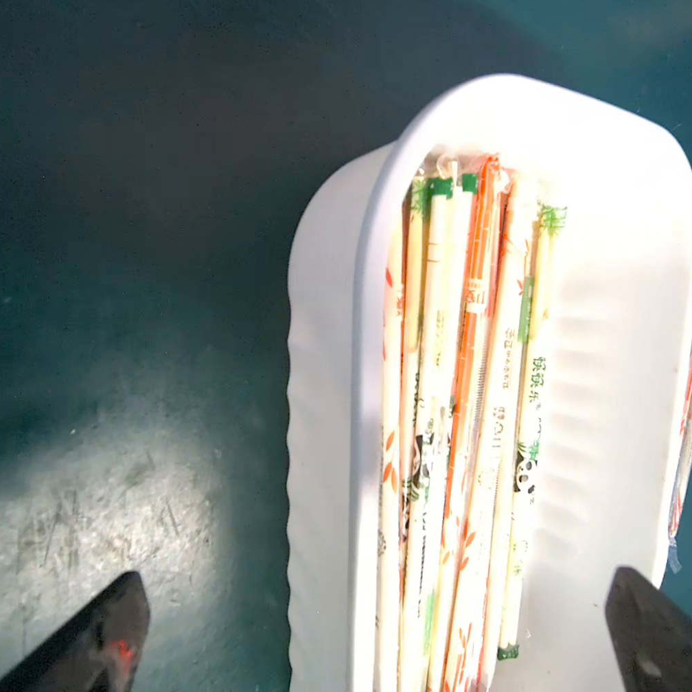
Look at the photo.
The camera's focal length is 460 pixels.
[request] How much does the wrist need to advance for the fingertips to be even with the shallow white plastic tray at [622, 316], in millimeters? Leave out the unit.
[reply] 111
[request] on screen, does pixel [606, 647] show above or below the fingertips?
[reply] below
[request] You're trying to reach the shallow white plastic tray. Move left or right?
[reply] right
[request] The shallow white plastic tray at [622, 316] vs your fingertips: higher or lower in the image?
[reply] higher
